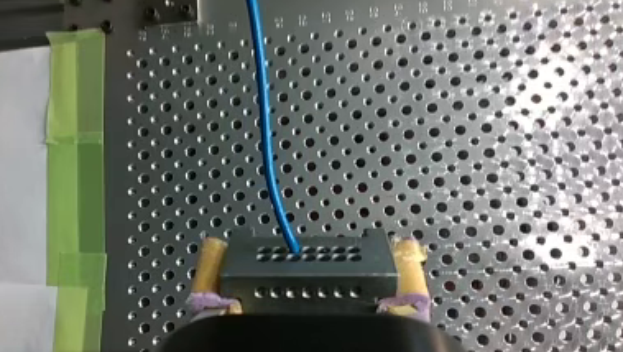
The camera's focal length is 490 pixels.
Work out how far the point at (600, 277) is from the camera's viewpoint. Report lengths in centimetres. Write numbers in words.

thirty-six centimetres

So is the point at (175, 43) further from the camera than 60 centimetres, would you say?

no

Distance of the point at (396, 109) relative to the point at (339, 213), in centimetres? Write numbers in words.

nine centimetres

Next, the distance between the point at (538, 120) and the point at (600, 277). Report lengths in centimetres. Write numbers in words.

twelve centimetres

